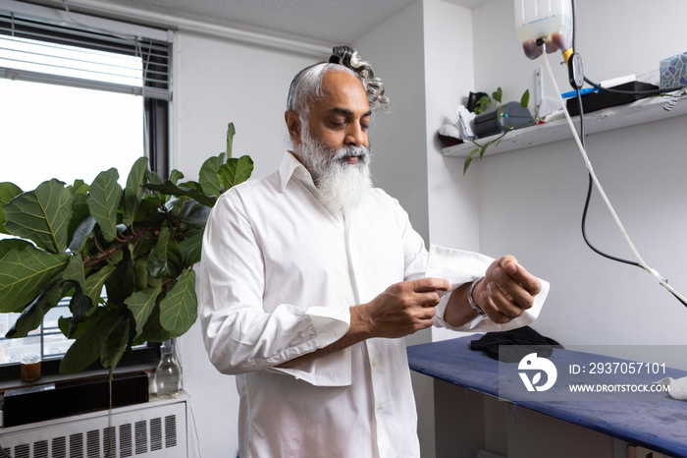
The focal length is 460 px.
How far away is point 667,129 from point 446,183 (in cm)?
101

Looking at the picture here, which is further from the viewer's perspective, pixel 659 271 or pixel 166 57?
pixel 166 57

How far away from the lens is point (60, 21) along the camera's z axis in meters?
2.31

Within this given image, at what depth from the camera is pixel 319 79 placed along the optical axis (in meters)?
1.18

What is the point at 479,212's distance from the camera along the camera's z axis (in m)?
2.60

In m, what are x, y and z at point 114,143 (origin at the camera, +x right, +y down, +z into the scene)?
(-1.26, -0.47, 2.52)

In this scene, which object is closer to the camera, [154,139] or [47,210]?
[47,210]

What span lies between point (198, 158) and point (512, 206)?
1745mm

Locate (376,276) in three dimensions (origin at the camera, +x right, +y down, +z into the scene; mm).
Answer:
(80, 117, 1122)

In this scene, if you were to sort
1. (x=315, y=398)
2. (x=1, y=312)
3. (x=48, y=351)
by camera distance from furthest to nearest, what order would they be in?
(x=48, y=351) > (x=1, y=312) > (x=315, y=398)

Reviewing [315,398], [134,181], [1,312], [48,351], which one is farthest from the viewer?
[48,351]

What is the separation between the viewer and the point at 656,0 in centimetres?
179

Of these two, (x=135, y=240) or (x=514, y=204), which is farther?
(x=514, y=204)

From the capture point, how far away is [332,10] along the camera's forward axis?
2.59 metres

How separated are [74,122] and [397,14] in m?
1.88

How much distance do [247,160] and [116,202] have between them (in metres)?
0.46

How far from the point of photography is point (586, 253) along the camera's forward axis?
6.73 ft

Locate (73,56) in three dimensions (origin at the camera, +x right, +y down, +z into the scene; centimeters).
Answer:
(-144, -92, 244)

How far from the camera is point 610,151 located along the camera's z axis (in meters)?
1.95

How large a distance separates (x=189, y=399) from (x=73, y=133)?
152cm

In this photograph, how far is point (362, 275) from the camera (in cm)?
109

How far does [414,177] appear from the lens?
8.30 feet

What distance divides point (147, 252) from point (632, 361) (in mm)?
1908
